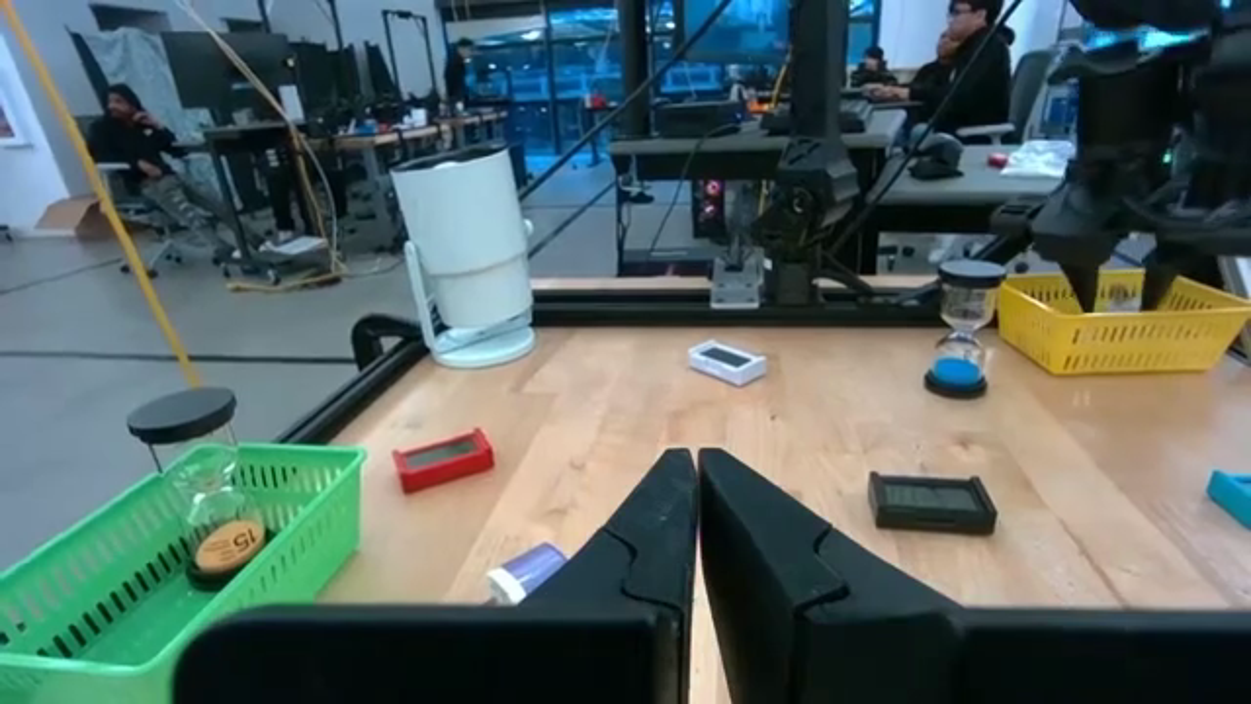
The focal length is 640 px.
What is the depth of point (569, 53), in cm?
408.8
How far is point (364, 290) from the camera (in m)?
3.633
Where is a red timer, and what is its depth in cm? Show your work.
Position in the image: (454, 458)
Endpoints: (399, 472), (492, 448)
Size in the image = √((492 − 399)² + (472 − 448)²) = 96 px
Physical size ≈ 6.1 cm
Distance = focal length × physical size / size in the image = 640 × 6.1 / 96 = 40.7 cm
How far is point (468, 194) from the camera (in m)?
0.536
